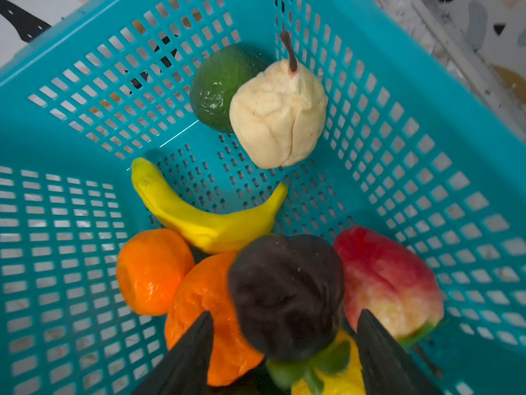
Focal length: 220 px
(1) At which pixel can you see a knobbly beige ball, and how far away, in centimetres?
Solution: (279,113), 13.8 cm
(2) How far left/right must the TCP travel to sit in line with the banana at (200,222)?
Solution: left by 6.5 cm
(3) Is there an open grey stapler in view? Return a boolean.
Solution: false
